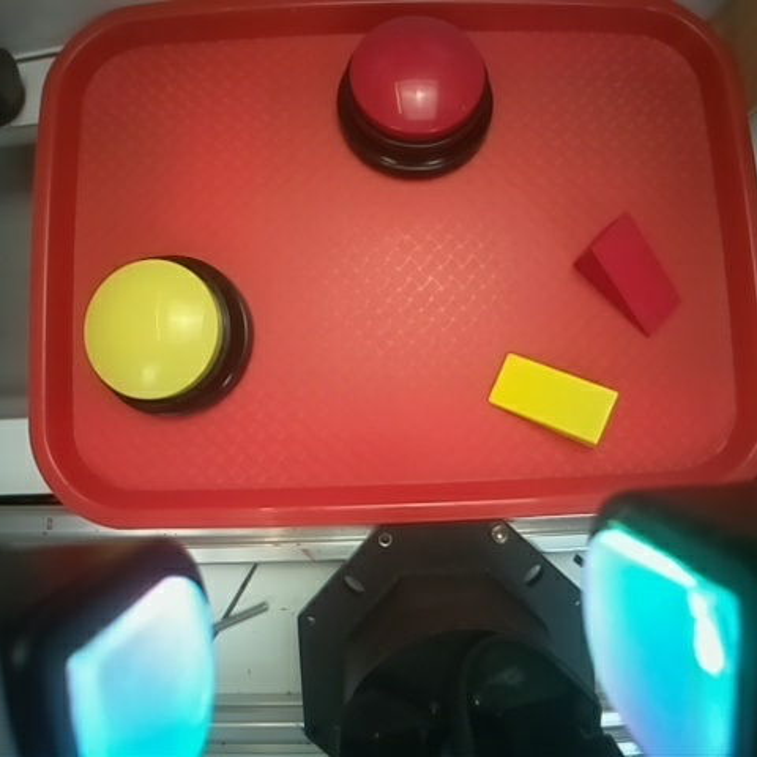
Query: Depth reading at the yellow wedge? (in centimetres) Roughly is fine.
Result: 28 centimeters.
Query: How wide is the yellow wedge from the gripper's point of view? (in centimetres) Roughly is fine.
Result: 3 centimeters.
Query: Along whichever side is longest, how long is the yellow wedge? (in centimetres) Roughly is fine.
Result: 6 centimeters.
